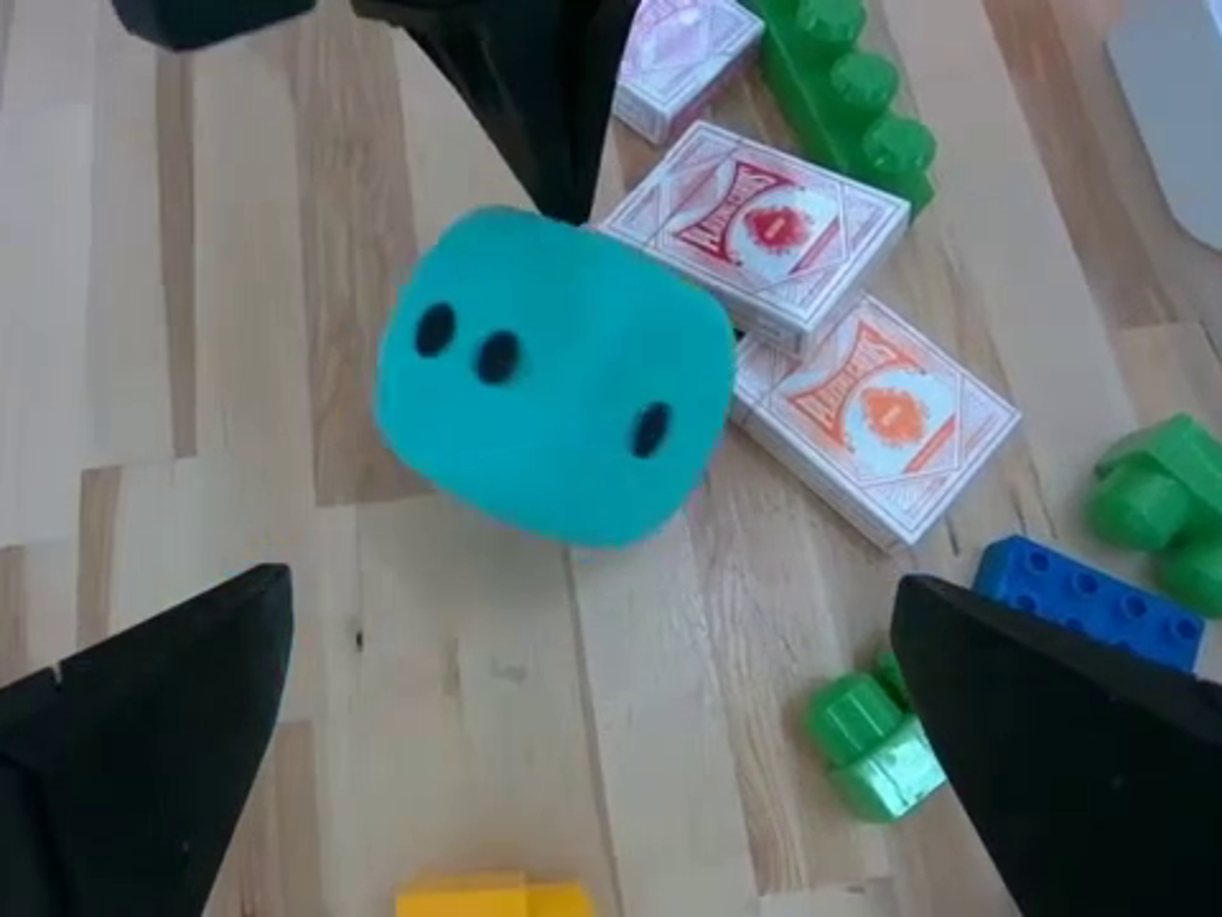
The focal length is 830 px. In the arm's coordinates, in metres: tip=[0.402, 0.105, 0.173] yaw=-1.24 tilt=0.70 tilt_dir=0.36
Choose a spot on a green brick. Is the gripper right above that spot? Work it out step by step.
Green brick: pixel (1185, 505)
Going straight down, the gripper lands at: (566, 695)
Gap right in the picture ≈ 0.206 m
Gap up in the picture ≈ 0.059 m
Picture right, in the arm's axes = (cos(yaw), sin(yaw)) = (cos(-1.24), sin(-1.24)) = (0.325, -0.946)
Picture up, in the arm's axes = (-sin(yaw), cos(yaw)) = (0.946, 0.325)
Move = gap right * picture right + gap up * picture up = 0.206 * (0.325, -0.946) + 0.059 * (0.946, 0.325) = (0.123, -0.176) m
New position = tip + move = (0.402, 0.105) + (0.123, -0.176) = (0.525, -0.071) m
Length of the move = sqrt(0.123^2 + (-0.176)^2) = 0.215 m
Lined up (within 0.02 m)? 0.215 >= 0.02, so no
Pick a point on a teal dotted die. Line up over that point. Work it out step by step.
Teal dotted die: pixel (556, 357)
Going straight down, the gripper lands at: (566, 695)
Gap right in the picture ≈ -0.004 m
Gap up in the picture ≈ 0.082 m
Picture right, in the arm's axes = (cos(yaw), sin(yaw)) = (cos(-1.24), sin(-1.24)) = (0.325, -0.946)
Picture up, in the arm's axes = (-sin(yaw), cos(yaw)) = (0.946, 0.325)
Move = gap right * picture right + gap up * picture up = -0.004 * (0.325, -0.946) + 0.082 * (0.946, 0.325) = (0.076, 0.030) m
New position = tip + move = (0.402, 0.105) + (0.076, 0.030) = (0.478, 0.135) m
Length of the move = sqrt(0.076^2 + 0.030^2) = 0.082 m
Lined up already (within 0.02 m)? 0.082 >= 0.02, so no
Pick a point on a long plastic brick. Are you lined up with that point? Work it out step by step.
Long plastic brick: pixel (1032, 576)
Going straight down, the gripper lands at: (566, 695)
Gap right in the picture ≈ 0.154 m
Gap up in the picture ≈ 0.037 m
Picture right, in the arm's axes = (cos(yaw), sin(yaw)) = (cos(-1.24), sin(-1.24)) = (0.325, -0.946)
Picture up, in the arm's axes = (-sin(yaw), cos(yaw)) = (0.946, 0.325)
Move = gap right * picture right + gap up * picture up = 0.154 * (0.325, -0.946) + 0.037 * (0.946, 0.325) = (0.085, -0.134) m
New position = tip + move = (0.402, 0.105) + (0.085, -0.134) = (0.487, -0.029) m
Length of the move = sqrt(0.085^2 + (-0.134)^2) = 0.159 m
Lined up (within 0.02 m)? 0.159 >= 0.02, so no
